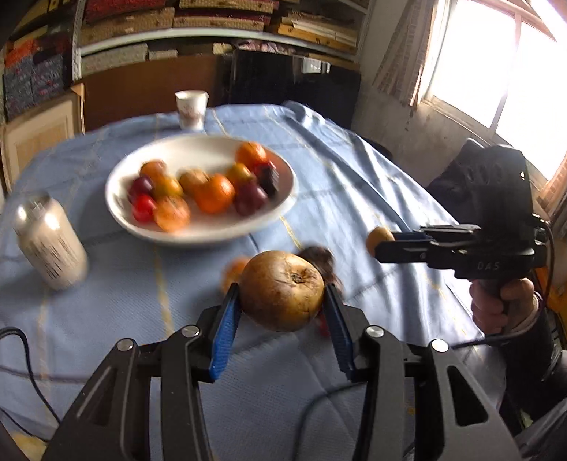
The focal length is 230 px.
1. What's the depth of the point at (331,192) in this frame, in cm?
36.1 cm
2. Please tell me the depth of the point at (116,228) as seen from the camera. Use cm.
22.3 cm
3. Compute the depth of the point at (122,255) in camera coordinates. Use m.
0.200 m
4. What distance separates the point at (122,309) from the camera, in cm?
16.1 cm
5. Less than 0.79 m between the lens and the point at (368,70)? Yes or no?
no
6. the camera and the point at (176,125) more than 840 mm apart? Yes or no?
no
